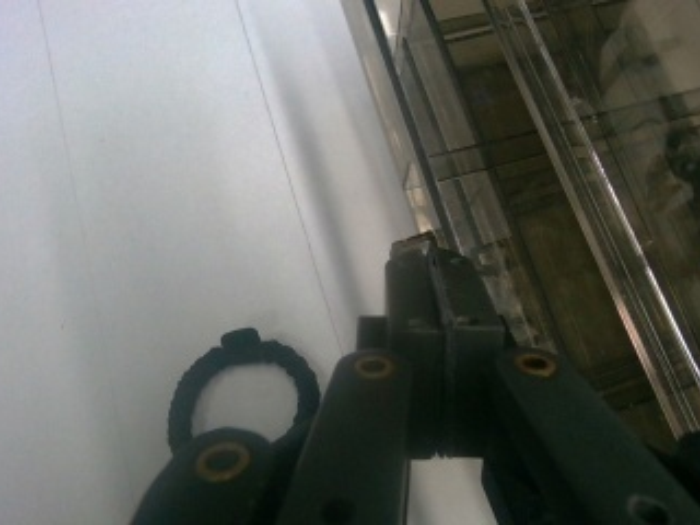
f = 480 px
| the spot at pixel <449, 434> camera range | 0.081 m |
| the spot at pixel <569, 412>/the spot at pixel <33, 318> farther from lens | the spot at pixel <33, 318> |
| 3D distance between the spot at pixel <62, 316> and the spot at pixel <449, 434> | 0.182 m |
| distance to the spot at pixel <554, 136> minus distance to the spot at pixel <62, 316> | -0.096 m |
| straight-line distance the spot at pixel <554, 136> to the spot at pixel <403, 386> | 0.072 m |
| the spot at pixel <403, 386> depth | 0.069 m |
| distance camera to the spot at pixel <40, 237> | 0.211 m |
